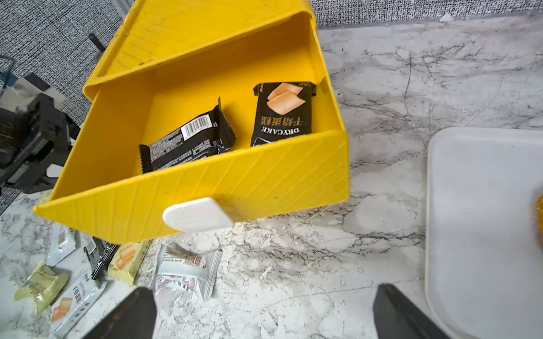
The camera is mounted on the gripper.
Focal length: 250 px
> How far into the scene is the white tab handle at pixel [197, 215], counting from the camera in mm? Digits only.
146
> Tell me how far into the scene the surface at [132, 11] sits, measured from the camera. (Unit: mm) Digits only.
260
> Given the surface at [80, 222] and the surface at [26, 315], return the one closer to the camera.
surface at [80, 222]
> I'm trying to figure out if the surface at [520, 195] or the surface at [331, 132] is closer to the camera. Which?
surface at [331, 132]
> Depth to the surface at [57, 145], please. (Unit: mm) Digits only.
258
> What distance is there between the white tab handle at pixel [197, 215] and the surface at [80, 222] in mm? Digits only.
83
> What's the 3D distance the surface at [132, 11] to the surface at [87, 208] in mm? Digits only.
214
